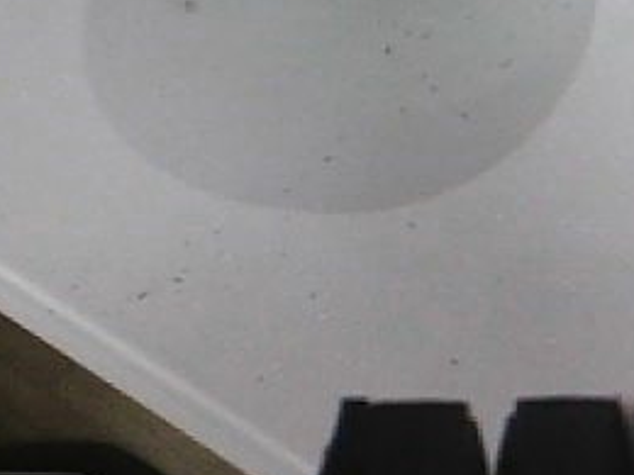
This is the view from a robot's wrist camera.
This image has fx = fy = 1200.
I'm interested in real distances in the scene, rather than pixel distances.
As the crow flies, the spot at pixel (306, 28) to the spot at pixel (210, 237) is 6.2 centimetres.
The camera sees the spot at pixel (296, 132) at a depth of 31.9 centimetres.
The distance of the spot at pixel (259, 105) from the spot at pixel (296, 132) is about 1.3 centimetres.
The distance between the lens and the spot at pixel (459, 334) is 30.2 centimetres.
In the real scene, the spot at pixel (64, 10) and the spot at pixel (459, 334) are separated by 13.9 centimetres, point to point.
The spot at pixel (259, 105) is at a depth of 32.2 centimetres.
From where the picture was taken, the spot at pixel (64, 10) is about 33.6 centimetres away.
